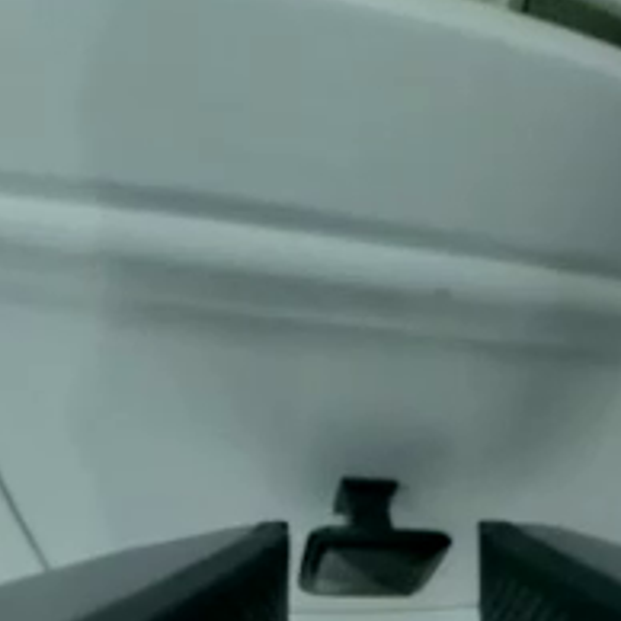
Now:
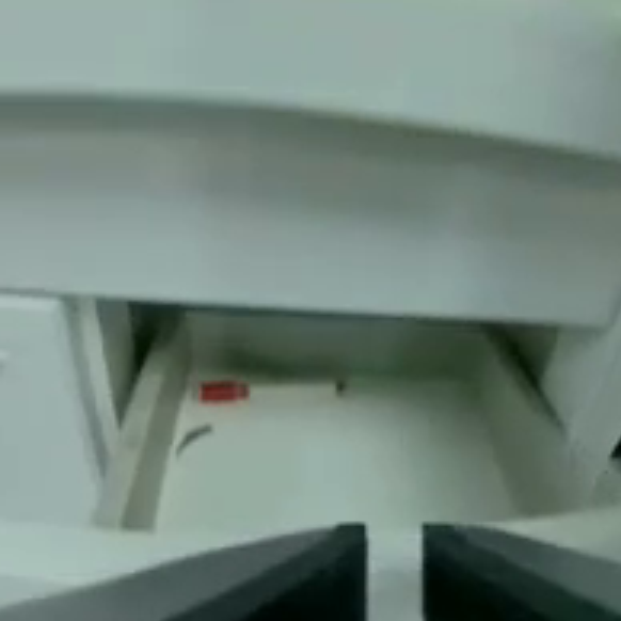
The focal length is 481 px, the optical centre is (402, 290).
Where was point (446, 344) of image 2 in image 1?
hidden
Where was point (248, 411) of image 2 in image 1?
hidden
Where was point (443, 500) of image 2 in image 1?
hidden
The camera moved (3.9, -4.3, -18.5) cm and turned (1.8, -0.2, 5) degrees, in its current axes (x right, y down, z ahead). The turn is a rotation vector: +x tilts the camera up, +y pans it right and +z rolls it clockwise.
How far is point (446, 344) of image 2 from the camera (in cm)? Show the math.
In image 1: hidden, so can't triangulate
Estimated depth: about 38.6 cm
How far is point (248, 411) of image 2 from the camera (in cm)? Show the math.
In image 1: hidden, so can't triangulate
Estimated depth: about 33.9 cm
